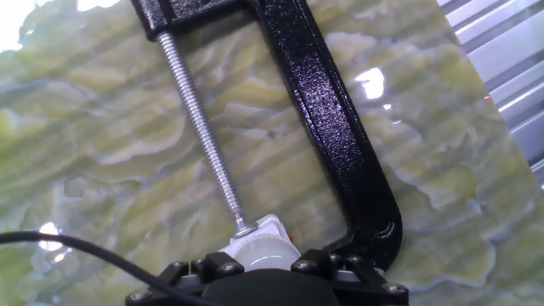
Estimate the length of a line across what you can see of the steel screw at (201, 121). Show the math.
Actual span ≈ 17.6 cm
Endpoints: (166, 31), (246, 234)
Apparent span = √((246 - 166)² + (234 - 31)²) = 218 px
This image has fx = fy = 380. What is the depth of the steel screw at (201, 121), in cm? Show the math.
Depth = focal length × actual span / apparent span = 380 × 17.6 / 218 = 30.7 cm
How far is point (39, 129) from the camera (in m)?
0.328
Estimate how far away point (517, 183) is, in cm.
34.3
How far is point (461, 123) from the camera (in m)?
0.342
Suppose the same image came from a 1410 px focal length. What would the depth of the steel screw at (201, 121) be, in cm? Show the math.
Depth = focal length × actual span / apparent span = 1410 × 17.6 / 218 = 113.8 cm
